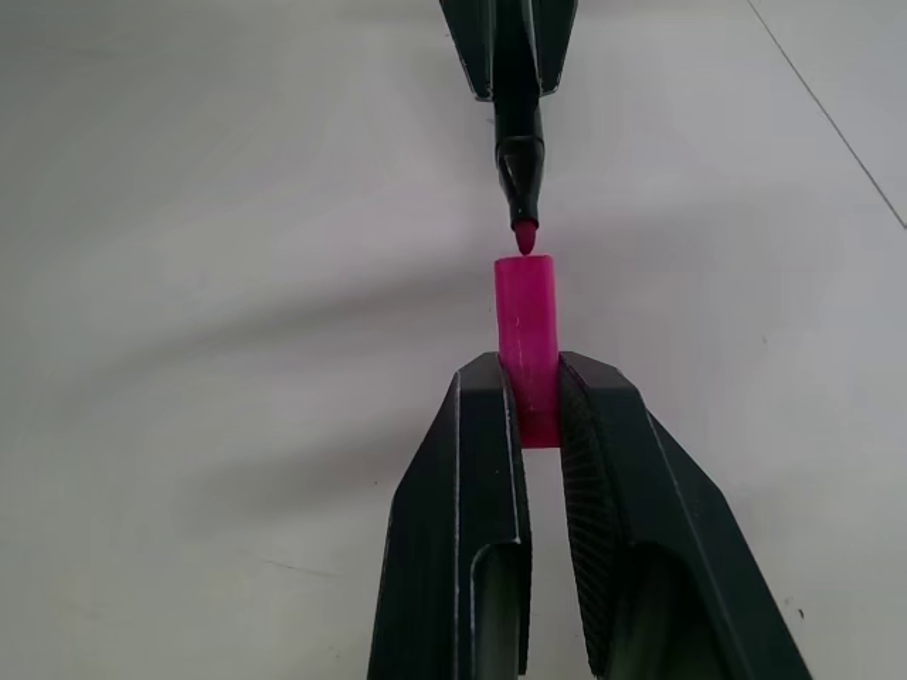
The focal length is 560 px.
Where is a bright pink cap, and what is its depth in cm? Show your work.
Pixel: (526, 333)
Edges: (523, 255), (534, 446)
Size in the image = sqrt((534 - 523)**2 + (446 - 255)**2) = 191 px
Real size ~ 3.3 cm
Distance from the camera = focal length * real size / size in the image = 560 * 3.3 / 191 = 9.7 cm
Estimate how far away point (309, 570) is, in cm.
13.4
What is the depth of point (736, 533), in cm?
6.2
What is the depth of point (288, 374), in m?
0.154
